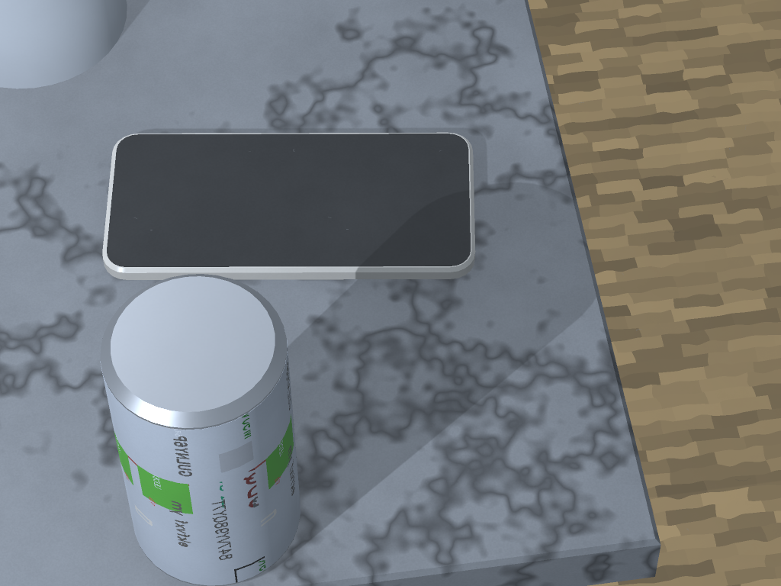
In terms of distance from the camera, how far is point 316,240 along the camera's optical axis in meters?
0.955

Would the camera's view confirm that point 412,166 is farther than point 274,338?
Yes

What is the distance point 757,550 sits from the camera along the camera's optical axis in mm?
1859

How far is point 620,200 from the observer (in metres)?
2.077

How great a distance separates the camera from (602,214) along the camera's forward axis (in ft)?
6.782

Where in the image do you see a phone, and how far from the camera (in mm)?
(290,206), 966 mm

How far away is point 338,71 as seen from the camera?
102.2 cm

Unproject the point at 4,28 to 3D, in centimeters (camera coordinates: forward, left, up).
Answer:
(98.5, 17.0, 11.6)

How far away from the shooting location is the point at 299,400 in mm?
917

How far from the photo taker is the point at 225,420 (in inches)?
30.38

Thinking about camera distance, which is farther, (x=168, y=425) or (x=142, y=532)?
(x=142, y=532)

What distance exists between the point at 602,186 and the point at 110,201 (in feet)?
3.820

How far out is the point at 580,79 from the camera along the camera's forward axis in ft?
7.100

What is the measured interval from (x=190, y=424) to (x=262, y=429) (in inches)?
1.24

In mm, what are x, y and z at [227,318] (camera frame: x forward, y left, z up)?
(792, 58, -9)

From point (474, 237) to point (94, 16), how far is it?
202 mm

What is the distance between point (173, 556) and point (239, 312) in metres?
0.112
